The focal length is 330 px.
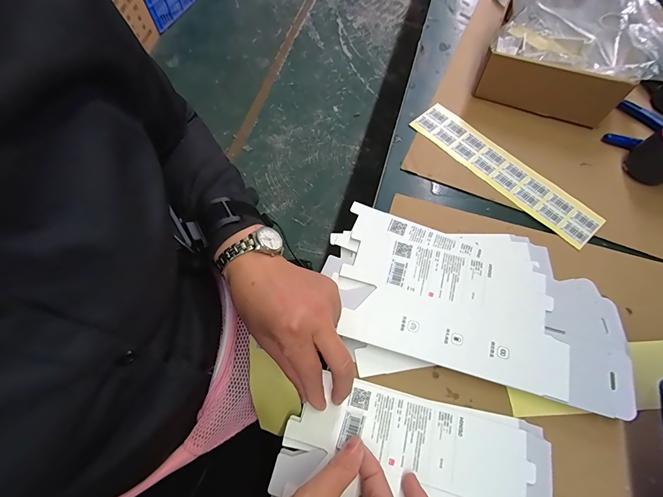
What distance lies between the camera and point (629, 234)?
14.89 inches

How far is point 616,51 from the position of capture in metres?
0.445

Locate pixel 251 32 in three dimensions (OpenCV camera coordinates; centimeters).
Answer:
(-43.3, -117.6, 176.8)

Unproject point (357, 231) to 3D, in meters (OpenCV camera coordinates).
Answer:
(0.029, -0.019, 0.367)

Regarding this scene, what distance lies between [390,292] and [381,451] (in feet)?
0.467

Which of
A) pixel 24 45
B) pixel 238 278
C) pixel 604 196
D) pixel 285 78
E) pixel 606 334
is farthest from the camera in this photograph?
pixel 285 78

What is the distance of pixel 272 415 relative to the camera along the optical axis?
1.100 feet

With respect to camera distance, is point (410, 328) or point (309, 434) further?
point (410, 328)

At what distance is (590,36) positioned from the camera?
17.58 inches

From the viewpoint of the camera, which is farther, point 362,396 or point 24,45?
point 362,396

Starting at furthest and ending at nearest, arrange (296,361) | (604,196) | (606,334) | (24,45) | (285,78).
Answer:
(285,78), (604,196), (606,334), (296,361), (24,45)

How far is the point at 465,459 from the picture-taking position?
278 millimetres

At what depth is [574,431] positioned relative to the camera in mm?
291

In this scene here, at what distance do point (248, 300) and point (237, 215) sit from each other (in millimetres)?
88

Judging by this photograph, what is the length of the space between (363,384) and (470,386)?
0.103 m

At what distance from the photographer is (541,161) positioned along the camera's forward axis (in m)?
0.429

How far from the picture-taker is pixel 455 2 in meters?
0.597

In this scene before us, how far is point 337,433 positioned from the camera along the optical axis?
28.8cm

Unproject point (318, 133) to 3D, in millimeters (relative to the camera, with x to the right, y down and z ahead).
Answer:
(-55, -511, 1441)

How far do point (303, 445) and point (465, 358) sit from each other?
16.7cm

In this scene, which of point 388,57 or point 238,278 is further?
point 388,57

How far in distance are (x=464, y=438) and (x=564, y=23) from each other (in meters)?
0.556

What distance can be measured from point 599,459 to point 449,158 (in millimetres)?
348
